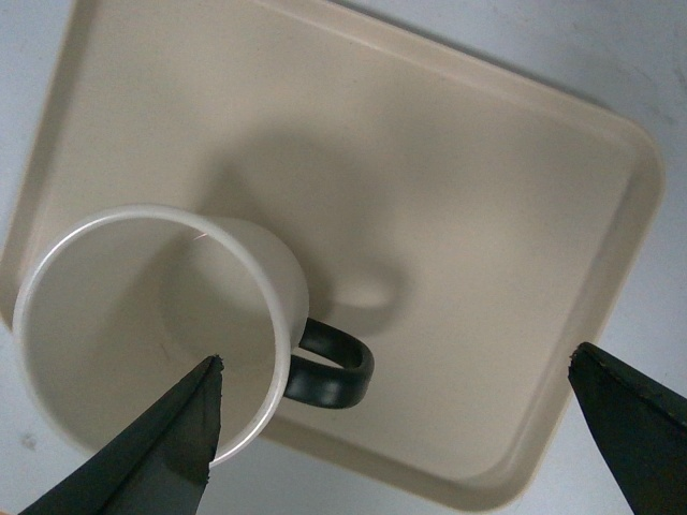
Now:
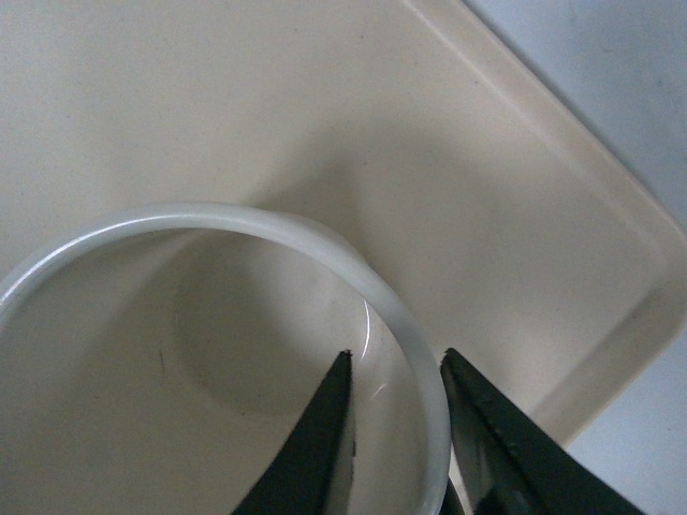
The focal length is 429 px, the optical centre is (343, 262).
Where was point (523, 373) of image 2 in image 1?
[566, 272]
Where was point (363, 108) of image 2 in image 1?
[376, 129]
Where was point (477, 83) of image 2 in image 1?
[448, 79]
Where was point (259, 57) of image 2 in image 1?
[293, 123]
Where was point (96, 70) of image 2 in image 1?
[189, 175]
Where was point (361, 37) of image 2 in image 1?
[356, 81]
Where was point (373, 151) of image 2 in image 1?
[394, 155]
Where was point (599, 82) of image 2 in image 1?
[535, 43]
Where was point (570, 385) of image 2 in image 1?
[606, 267]
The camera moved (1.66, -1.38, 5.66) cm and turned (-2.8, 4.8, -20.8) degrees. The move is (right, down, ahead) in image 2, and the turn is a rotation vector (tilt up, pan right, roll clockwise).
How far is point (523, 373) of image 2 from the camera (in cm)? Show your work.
Match in image 1: (566, 272)
Lens distortion: small
Without the rotation = (566, 272) rotated by (2.8, -4.8, 20.8) degrees = (509, 321)
Disparity in y = 321 − 373 = -52 px
Pixels from centre = 321 − 262 = 59 px
Depth = (focal length × move down − pixels from centre × move ahead) ÷ disparity = (429 × (-1.38) − 59 × 5.66) ÷ (-52) = (-592.02 − 333.94) ÷ (-52) = -925.96 ÷ (-52) = 17.8 cm
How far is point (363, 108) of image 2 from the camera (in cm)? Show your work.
Match in image 1: (376, 129)
Lens distortion: small
Without the rotation = (376, 129) rotated by (2.8, -4.8, 20.8) degrees = (390, 121)
Disparity in x = 390 − 363 = 27 px
Pixels from centre = 390 − 343 = 47 px
Depth = (focal length × move right − pixels from centre × move ahead) ÷ disparity = (429 × 1.66 − 47 × 5.66) ÷ 27 = (712.14 − 266.02) ÷ 27 = 446.12 ÷ 27 = 16.5 cm
